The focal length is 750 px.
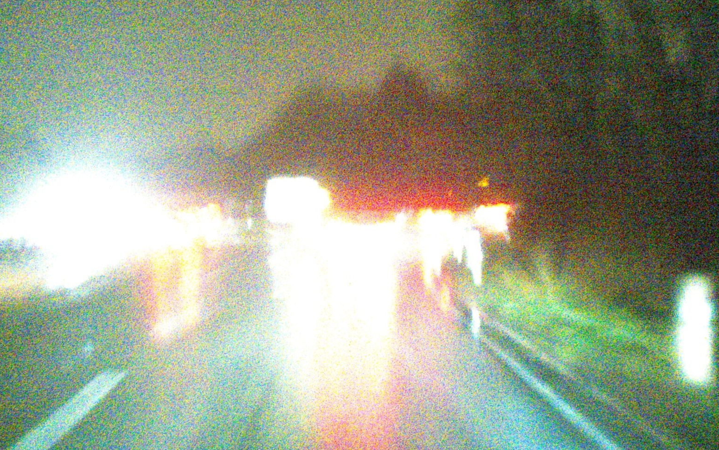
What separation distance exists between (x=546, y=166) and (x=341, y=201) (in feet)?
58.8

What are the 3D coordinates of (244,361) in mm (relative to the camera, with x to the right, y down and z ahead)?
(-1206, 1367, 7848)

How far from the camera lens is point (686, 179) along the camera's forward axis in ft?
51.1

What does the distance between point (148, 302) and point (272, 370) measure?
645 centimetres

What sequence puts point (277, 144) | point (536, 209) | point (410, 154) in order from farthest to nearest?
point (410, 154) > point (277, 144) > point (536, 209)

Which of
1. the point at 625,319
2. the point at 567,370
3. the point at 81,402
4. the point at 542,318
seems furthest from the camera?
the point at 542,318

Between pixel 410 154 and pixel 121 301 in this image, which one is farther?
pixel 410 154

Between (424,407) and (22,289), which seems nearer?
(424,407)

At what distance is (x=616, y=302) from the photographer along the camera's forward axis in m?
12.4

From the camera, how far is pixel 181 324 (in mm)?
10348

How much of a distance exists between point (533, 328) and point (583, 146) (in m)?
10.9

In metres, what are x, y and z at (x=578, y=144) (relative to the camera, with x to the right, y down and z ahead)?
(5.81, -2.05, 20.09)

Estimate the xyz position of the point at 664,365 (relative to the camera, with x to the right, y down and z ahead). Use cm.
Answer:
(296, 129, 736)

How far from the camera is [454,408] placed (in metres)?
6.13

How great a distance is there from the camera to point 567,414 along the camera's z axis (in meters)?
6.05

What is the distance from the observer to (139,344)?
8714mm

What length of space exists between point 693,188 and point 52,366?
41.6ft

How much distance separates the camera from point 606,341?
8.93 meters

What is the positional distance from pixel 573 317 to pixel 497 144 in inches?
1056

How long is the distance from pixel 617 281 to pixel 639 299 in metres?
3.36

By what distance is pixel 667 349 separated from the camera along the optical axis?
8441 millimetres

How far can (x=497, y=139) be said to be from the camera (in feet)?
122

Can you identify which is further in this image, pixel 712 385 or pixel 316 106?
pixel 316 106
